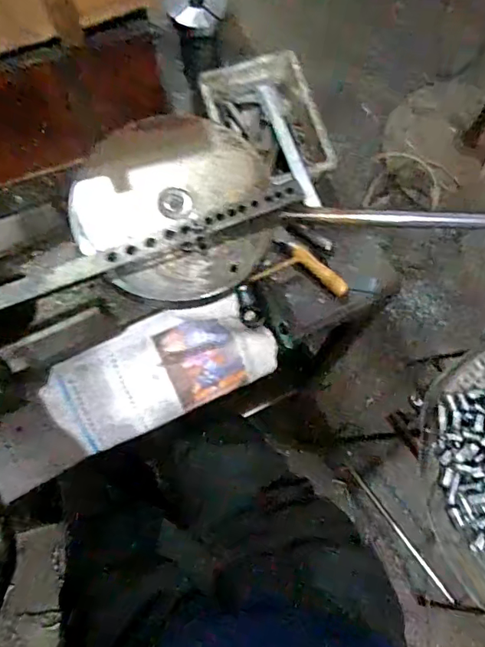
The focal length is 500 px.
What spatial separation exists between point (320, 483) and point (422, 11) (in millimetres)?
1515

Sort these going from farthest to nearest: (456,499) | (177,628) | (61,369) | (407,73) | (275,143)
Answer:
(407,73) → (275,143) → (456,499) → (61,369) → (177,628)

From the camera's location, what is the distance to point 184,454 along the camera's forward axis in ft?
1.909

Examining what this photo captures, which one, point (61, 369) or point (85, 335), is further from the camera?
point (61, 369)

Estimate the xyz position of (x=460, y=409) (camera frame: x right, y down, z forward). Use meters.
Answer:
(0.269, 0.108, 0.613)

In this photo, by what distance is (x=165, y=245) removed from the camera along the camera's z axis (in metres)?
0.453

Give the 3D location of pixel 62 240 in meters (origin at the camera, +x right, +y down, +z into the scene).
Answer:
(-0.181, -0.081, 0.510)

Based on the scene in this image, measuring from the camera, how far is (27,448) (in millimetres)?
526

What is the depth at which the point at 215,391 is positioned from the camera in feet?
1.840

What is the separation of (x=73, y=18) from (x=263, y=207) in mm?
244

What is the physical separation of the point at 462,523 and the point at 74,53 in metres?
0.647

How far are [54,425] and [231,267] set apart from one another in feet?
0.843

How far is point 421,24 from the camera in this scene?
154.7cm

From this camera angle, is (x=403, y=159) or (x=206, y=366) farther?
(x=403, y=159)

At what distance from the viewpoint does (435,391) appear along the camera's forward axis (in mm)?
626

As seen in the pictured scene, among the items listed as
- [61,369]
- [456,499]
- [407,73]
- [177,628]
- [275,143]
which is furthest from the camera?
[407,73]

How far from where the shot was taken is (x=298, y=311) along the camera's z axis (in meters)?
0.615

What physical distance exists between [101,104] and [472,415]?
1.798 ft

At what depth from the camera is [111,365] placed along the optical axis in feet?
1.747

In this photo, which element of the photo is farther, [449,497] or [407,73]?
[407,73]

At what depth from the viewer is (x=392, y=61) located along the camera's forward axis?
63.65 inches

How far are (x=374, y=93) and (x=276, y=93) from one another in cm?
113.5

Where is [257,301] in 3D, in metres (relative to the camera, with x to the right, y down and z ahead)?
(0.017, -0.024, 0.594)
